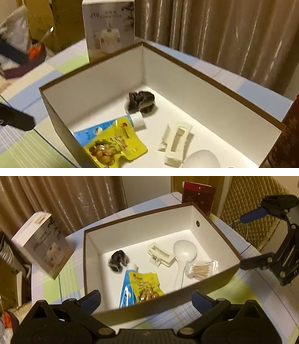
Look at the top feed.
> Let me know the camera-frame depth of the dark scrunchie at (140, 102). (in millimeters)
453 millimeters or so.
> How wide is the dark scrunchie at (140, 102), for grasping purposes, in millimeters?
Something like 58 millimeters.
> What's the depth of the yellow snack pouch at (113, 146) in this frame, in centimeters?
About 38.3 centimeters from the camera.
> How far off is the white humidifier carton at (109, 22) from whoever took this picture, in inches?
Approximately 20.7 inches.
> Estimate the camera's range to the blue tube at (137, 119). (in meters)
It's 0.426 meters away.
